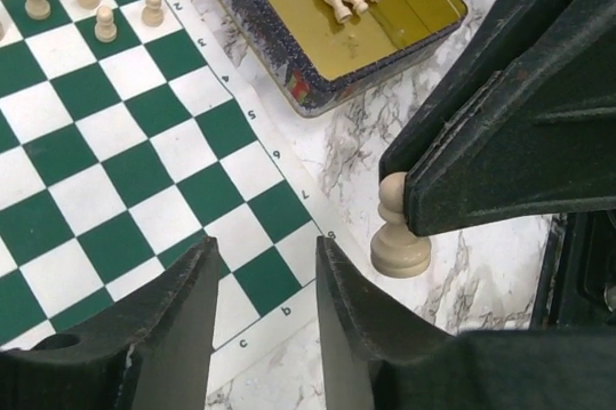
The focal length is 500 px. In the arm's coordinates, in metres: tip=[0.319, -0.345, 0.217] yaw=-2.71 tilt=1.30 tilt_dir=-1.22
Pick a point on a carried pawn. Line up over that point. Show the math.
Carried pawn: at (398, 248)
Where the gripper would land: (194, 332)
Offset right in the picture ~ 0.028 m
Offset up in the picture ~ -0.006 m (measured in the arm's xy plane; from this camera angle, the point appears above the landing spot)
Picture right, in the arm's axes = (cos(yaw), sin(yaw)) = (cos(-2.71), sin(-2.71)) = (-0.908, -0.418)
Picture up, in the arm's axes = (-sin(yaw), cos(yaw)) = (0.418, -0.908)
Move = offset right * picture right + offset up * picture up = 0.028 * (-0.908, -0.418) + (-0.006) * (0.418, -0.908) = (-0.028, -0.006) m
Goal = tip + move = (0.319, -0.345) + (-0.028, -0.006) = (0.291, -0.351) m
Length of the move = sqrt((-0.028)**2 + (-0.006)**2) = 0.029 m
Lined up before the move (within 0.02 m)? 0.029 >= 0.02, so no
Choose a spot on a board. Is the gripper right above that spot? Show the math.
Board: at (24, 165)
Where the gripper would land: (194, 332)
Offset right in the picture ~ -0.119 m
Offset up in the picture ~ 0.102 m
Picture right, in the arm's axes = (cos(yaw), sin(yaw)) = (cos(-2.71), sin(-2.71)) = (-0.908, -0.418)
Picture up, in the arm's axes = (-sin(yaw), cos(yaw)) = (0.418, -0.908)
Move = offset right * picture right + offset up * picture up = -0.119 * (-0.908, -0.418) + 0.102 * (0.418, -0.908) = (0.151, -0.043) m
Goal = tip + move = (0.319, -0.345) + (0.151, -0.043) = (0.470, -0.388) m
Length of the move = sqrt(0.151**2 + (-0.043)**2) = 0.157 m
Lined up (within 0.02 m)? 0.157 >= 0.02, so no
